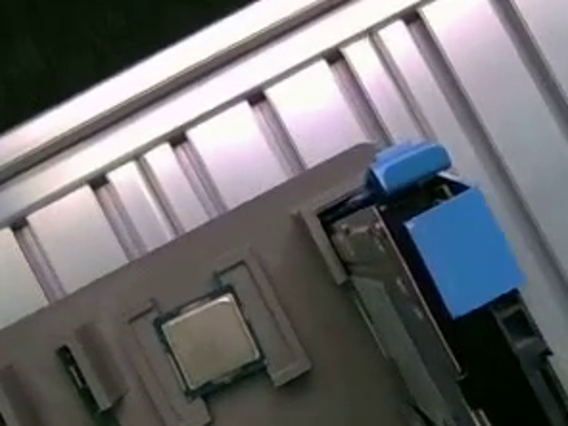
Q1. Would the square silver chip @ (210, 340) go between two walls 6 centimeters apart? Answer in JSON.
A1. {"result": true}

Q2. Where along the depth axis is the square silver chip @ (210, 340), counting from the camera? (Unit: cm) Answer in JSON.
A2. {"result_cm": 31.2}

